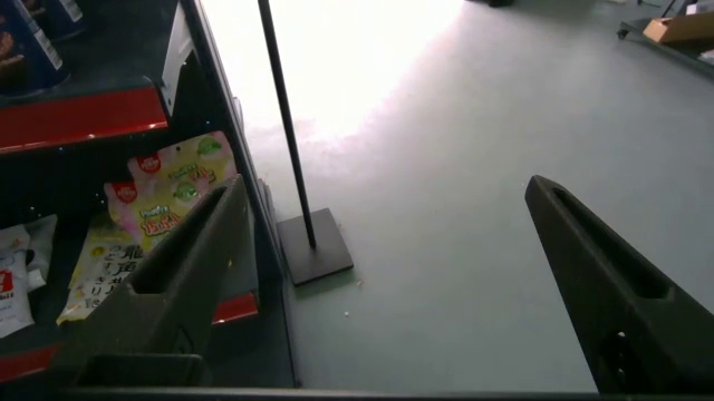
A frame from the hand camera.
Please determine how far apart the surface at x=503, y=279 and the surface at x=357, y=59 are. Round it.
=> distance from the surface at x=503, y=279 to the surface at x=357, y=59 is roughly 1.7 m
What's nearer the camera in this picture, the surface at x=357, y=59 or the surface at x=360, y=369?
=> Weighing the surface at x=357, y=59 against the surface at x=360, y=369 for camera distance, the nearer is the surface at x=360, y=369.
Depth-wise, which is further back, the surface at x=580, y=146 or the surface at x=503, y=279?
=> Of the surface at x=580, y=146 and the surface at x=503, y=279, the one farther from the camera is the surface at x=580, y=146.
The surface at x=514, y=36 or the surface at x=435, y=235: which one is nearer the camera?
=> Out of the surface at x=514, y=36 and the surface at x=435, y=235, closest to the camera is the surface at x=435, y=235.
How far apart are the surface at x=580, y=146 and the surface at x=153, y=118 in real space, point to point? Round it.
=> The vector from the surface at x=580, y=146 to the surface at x=153, y=118 has a length of 2.0 m.
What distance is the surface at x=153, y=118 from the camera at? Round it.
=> The surface at x=153, y=118 has a depth from the camera of 0.4 m.
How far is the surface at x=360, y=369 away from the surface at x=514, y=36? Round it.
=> A string stretched from the surface at x=360, y=369 to the surface at x=514, y=36 would measure 2.5 m.
